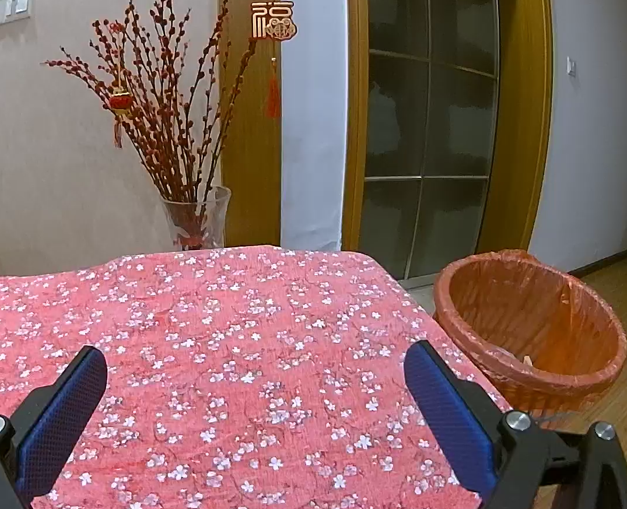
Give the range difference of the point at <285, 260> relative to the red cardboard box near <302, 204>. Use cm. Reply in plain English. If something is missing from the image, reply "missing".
missing
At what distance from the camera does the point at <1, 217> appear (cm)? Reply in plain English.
I'd estimate 74.1 centimeters.
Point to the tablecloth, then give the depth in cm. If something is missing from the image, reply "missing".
<200, 390>, 26.7 centimeters
